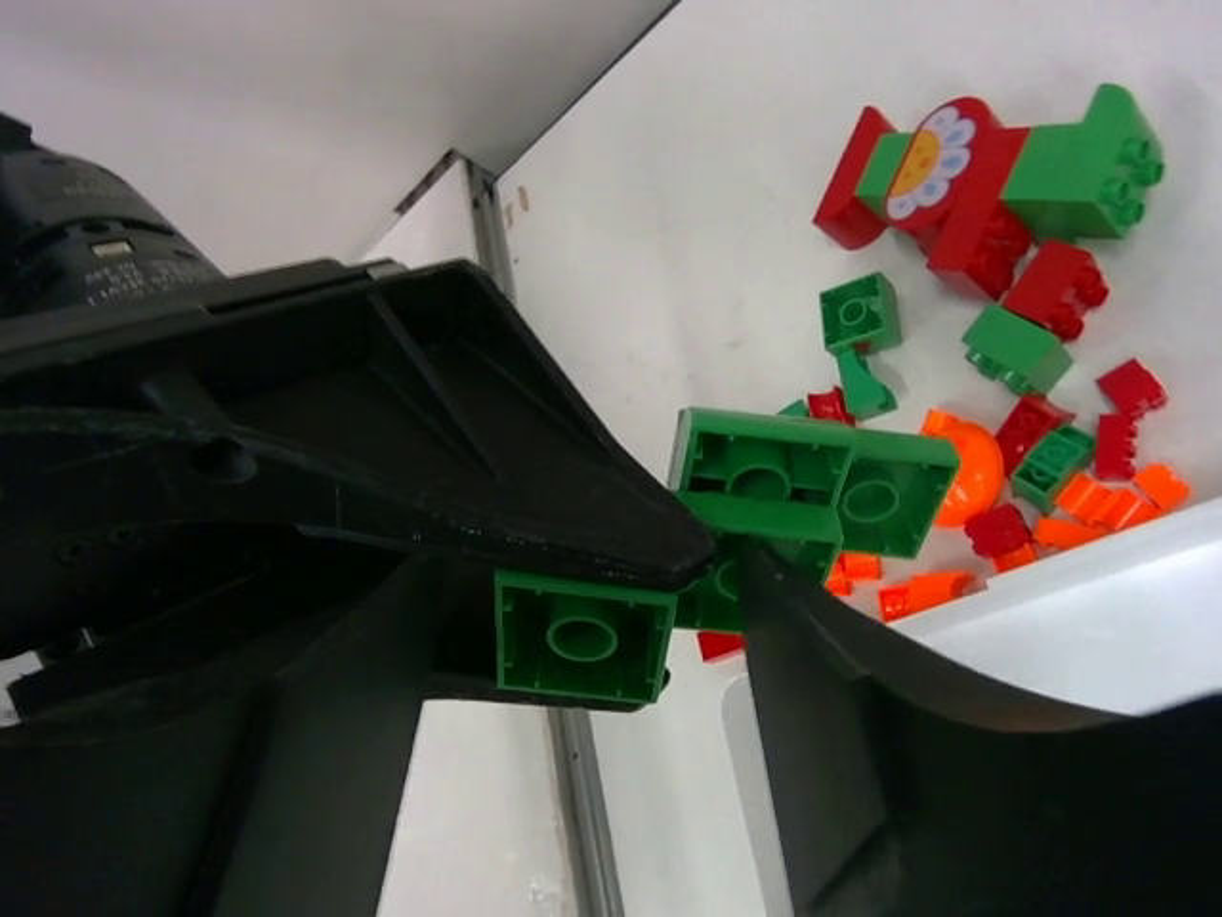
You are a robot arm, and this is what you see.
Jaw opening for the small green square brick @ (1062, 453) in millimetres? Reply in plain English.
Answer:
I'd say 17 mm.
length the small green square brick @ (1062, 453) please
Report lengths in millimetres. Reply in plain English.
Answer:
It's 36 mm long.
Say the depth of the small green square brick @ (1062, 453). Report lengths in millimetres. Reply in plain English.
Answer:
Somewhere near 293 mm.
